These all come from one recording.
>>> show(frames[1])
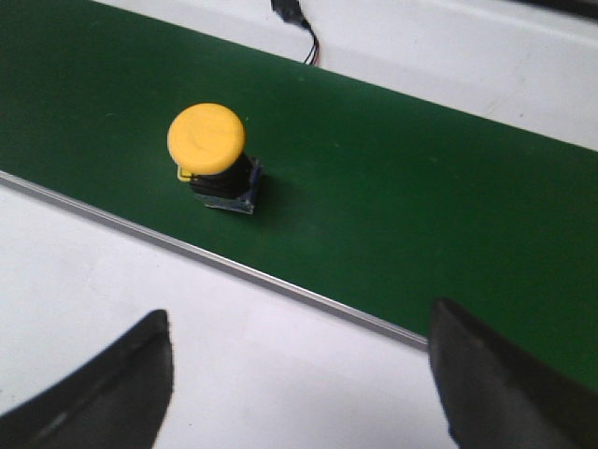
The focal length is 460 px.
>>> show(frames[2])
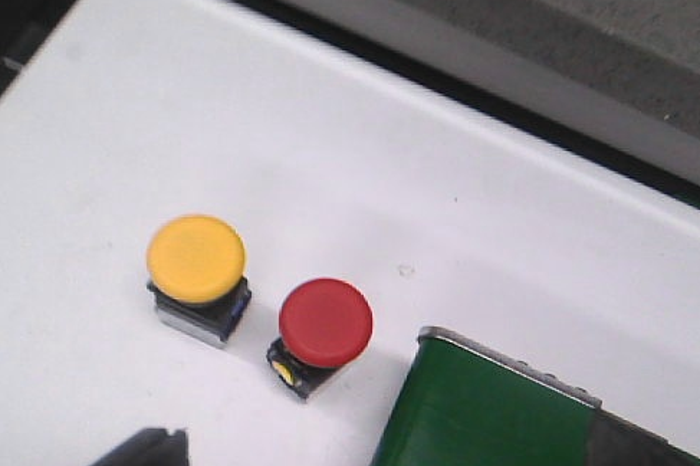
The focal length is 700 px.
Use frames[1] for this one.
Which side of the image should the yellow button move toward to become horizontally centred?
right
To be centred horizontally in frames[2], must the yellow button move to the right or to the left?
right
